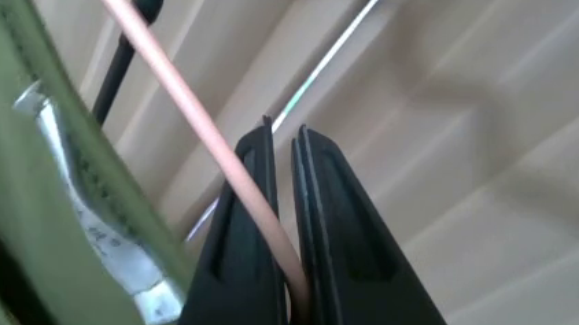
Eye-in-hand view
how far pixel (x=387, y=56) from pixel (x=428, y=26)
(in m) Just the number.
0.060
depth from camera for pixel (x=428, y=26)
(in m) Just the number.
0.524
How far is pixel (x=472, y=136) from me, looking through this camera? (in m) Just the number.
0.561
